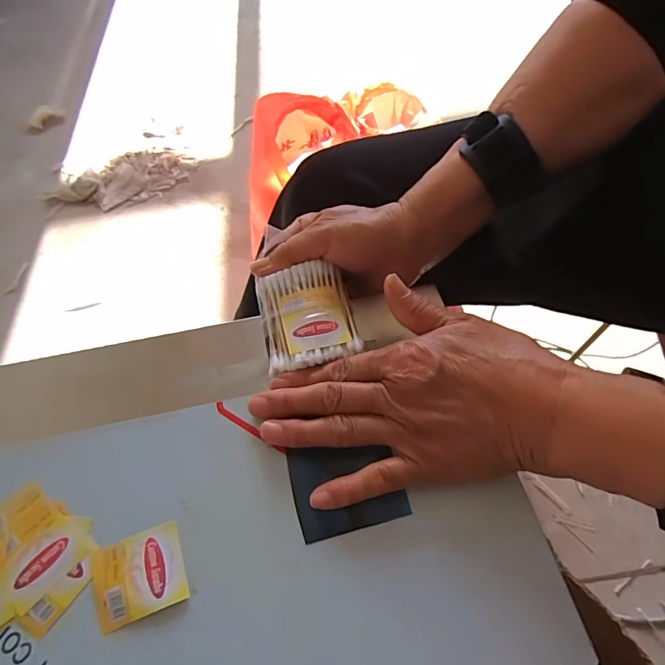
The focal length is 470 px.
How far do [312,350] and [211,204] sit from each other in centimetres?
83.1

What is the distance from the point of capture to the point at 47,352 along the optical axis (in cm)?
81.6

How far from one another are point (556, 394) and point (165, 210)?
3.141 feet

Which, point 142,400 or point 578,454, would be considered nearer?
point 578,454

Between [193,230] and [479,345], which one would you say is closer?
[479,345]

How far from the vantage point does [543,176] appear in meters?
0.286

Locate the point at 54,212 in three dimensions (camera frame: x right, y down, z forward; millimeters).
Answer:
(-599, -259, 1009)

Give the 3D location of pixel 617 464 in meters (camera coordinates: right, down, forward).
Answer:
(0.130, 0.060, 0.214)

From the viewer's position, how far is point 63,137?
1158mm

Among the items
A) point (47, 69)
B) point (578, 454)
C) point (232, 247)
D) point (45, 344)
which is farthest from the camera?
point (47, 69)

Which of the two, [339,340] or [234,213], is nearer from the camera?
[339,340]

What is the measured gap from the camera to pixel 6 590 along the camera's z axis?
9.10 inches

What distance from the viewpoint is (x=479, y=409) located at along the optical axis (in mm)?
241

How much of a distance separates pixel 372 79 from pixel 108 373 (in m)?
2.352

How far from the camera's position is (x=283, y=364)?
287 mm

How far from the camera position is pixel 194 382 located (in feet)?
0.967

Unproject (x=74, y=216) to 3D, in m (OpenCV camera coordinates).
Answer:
(-0.547, -0.246, 0.995)

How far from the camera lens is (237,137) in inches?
43.93

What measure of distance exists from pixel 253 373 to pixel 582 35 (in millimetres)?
276

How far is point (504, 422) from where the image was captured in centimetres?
23.6

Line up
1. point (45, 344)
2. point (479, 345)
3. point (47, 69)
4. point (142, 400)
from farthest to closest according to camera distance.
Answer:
point (47, 69), point (45, 344), point (142, 400), point (479, 345)

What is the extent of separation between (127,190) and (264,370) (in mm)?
901

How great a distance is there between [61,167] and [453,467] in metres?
1.150
